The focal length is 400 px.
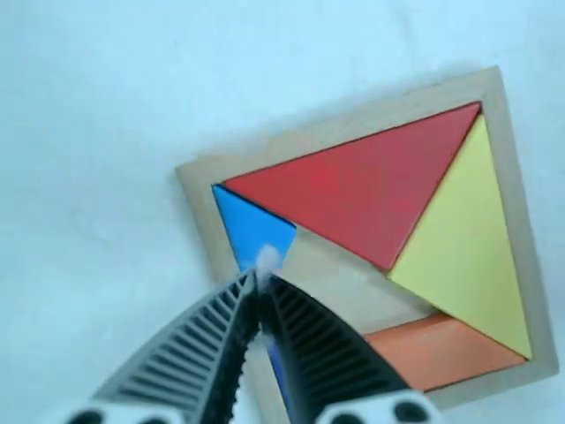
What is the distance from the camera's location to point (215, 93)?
0.483 feet

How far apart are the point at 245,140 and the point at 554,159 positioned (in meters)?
0.12

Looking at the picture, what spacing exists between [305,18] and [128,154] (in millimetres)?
82

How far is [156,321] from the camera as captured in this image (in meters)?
0.16

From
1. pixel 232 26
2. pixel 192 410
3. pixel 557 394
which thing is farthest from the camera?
pixel 557 394

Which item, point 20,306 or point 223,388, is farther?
point 20,306

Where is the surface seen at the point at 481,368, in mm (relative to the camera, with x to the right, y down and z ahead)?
(79, 62, 159)

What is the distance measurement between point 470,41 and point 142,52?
4.74 inches

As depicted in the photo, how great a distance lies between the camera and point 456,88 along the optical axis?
0.14m

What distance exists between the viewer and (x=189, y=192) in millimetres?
146

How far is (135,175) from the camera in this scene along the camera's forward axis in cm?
15.0

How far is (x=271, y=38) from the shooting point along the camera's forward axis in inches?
5.72

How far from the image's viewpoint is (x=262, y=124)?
15.0 centimetres

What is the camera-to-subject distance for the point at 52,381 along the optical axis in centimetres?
16.0

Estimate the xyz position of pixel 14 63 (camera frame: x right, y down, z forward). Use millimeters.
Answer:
(-96, -53, 142)

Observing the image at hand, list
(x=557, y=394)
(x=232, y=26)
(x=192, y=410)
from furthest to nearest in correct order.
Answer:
(x=557, y=394)
(x=232, y=26)
(x=192, y=410)

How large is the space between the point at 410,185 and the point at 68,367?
0.15m

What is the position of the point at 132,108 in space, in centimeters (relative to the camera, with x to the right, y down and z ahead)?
(-5.5, -3.8, 14.7)

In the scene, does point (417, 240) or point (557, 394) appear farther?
point (557, 394)

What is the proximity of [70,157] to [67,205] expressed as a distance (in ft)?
0.06

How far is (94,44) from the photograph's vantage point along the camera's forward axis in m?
0.14

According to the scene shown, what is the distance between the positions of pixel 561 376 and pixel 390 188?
0.12 meters

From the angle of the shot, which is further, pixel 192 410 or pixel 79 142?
pixel 79 142
